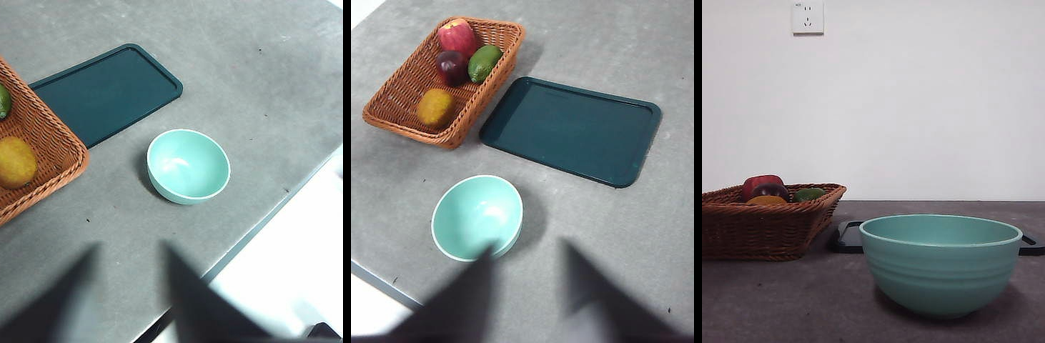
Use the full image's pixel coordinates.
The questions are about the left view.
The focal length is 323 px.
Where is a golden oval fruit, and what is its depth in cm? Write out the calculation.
Location: (12, 161)
Edges: (1, 139), (24, 185)
Size in the image = sqrt((24 - 1)**2 + (185 - 139)**2) = 51 px
Real size ~ 6.6 cm
Depth = focal length * real size / size in the image = 323 * 6.6 / 51 = 41.8 cm
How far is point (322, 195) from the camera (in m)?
0.524
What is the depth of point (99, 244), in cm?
43.2
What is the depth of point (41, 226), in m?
0.433
